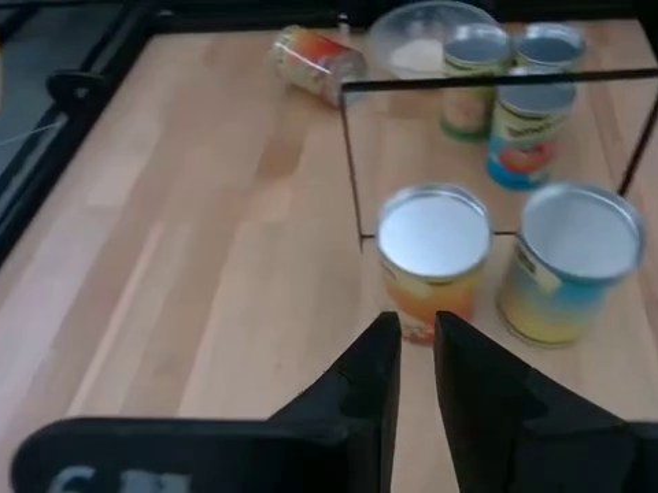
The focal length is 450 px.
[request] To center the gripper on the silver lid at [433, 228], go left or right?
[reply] right
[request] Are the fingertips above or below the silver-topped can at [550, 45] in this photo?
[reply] below
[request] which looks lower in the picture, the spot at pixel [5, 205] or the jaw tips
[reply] the jaw tips
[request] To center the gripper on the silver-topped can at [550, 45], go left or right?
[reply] right
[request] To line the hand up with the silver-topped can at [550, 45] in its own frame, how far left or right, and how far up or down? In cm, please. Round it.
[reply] 16 centimetres to the right, 10 centimetres up
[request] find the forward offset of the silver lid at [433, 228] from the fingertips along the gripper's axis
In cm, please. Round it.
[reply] 15 centimetres
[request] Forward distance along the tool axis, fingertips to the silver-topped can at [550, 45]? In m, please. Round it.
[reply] 0.37 metres
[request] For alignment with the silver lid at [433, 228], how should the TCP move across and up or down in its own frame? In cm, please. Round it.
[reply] 3 centimetres to the right, 2 centimetres down
